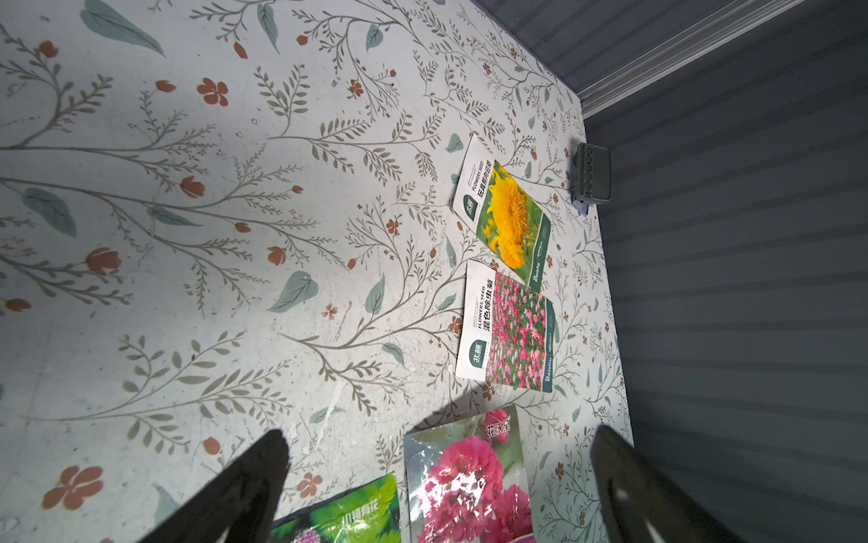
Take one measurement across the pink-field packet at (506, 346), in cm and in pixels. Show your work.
True size ≈ 11.1 cm
Edges: (503, 383), (514, 280)
Apparent size = √((514 − 503)² + (383 − 280)²) = 104 px
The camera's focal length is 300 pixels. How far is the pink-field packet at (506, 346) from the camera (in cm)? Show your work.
Distance = focal length × true size ÷ apparent size = 300 × 11.1 ÷ 104 = 32.0 cm
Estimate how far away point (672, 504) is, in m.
0.063
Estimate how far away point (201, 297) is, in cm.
16.9
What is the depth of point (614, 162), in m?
0.632
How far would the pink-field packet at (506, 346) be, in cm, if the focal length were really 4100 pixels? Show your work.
Distance = focal length × true size ÷ apparent size = 4100 × 11.1 ÷ 104 = 437.6 cm
